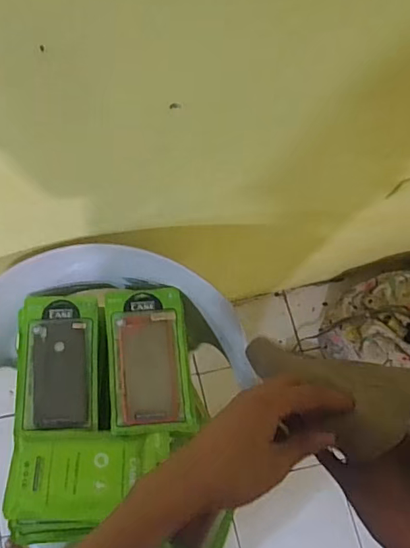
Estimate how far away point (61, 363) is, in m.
0.730
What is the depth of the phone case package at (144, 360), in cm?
72.0
